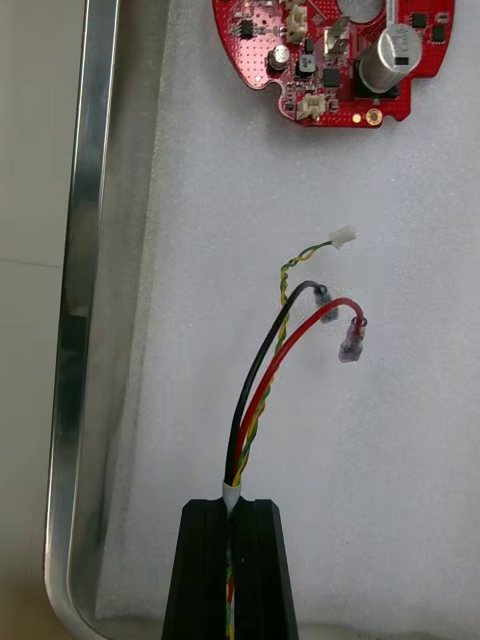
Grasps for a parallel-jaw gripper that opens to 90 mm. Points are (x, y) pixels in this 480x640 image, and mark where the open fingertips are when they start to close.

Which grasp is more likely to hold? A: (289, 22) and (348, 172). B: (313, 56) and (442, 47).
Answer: B

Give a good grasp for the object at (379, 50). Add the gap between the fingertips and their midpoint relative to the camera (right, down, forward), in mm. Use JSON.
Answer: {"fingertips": [[347, 21], [411, 111]], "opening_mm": 39, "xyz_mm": [54, -91, 142]}

